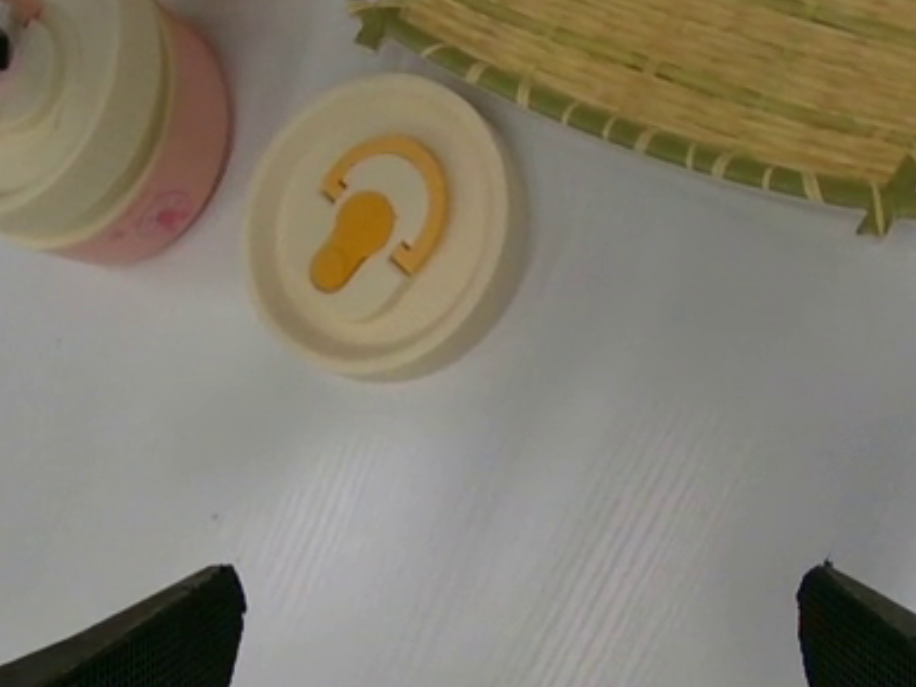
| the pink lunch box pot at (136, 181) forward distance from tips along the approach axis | 23.0 cm |
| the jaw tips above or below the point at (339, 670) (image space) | above |
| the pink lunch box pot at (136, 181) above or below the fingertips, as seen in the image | above |
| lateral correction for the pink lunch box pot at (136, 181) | 15.0 cm to the left |
